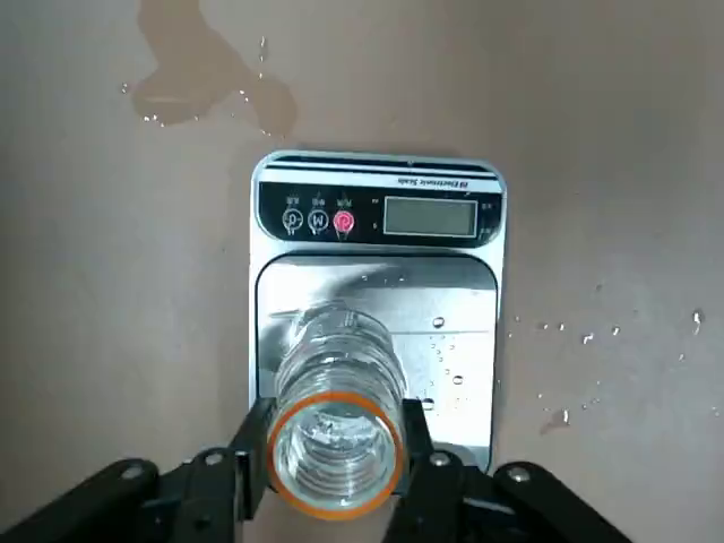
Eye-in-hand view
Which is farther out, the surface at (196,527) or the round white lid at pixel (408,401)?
Not in view
Does this frame include the electronic balance?
Yes
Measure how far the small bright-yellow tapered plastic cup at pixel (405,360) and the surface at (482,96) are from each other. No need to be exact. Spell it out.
No small bright-yellow tapered plastic cup visible
So how far is the surface at (421,130) from the surface at (498,239)? No need to be exact. Spell it out.
Eighty-one millimetres
